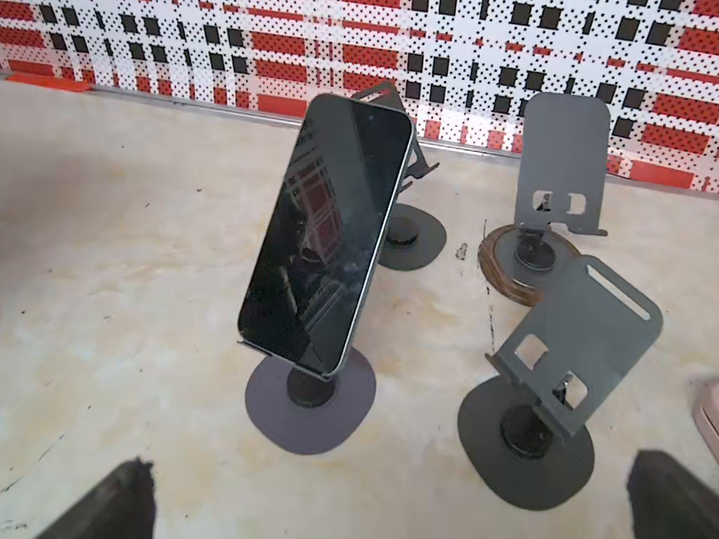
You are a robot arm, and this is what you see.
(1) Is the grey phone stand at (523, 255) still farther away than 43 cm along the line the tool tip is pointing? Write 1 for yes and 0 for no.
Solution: 0
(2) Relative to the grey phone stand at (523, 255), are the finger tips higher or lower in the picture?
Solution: Lower
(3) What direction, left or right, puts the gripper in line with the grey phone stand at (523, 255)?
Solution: Right
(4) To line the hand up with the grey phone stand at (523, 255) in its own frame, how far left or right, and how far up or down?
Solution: Right 11.7 cm and down 13.2 cm
